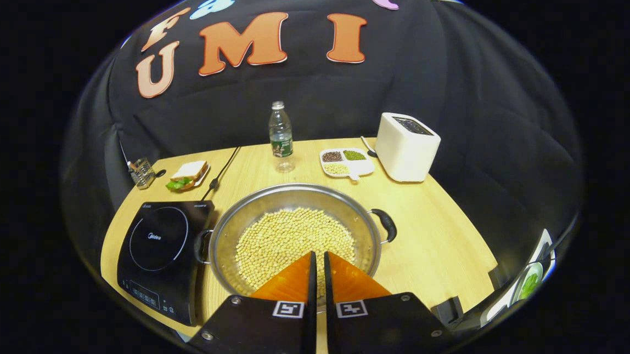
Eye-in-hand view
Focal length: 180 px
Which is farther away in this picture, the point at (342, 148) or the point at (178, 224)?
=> The point at (342, 148)
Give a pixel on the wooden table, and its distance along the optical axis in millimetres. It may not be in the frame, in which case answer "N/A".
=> (437, 240), 282 mm
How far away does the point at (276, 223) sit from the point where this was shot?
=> 338 mm
